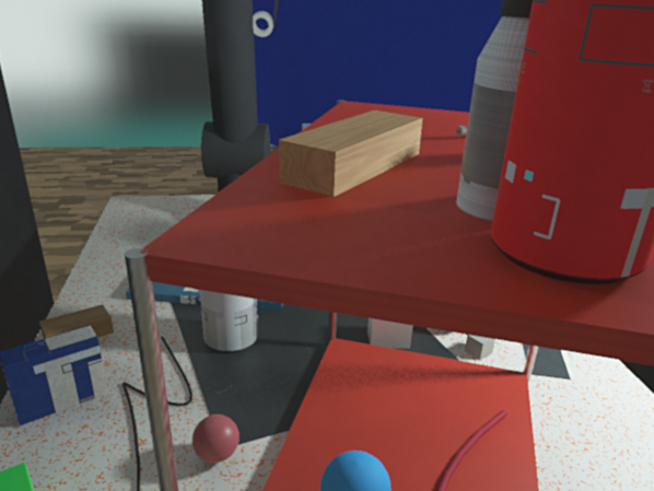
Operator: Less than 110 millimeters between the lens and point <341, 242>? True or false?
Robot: false
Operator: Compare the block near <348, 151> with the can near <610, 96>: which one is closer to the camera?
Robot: can
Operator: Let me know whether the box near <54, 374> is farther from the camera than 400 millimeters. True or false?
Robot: true
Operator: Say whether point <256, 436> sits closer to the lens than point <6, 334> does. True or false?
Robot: true
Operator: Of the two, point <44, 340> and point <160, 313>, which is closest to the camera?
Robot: point <44, 340>
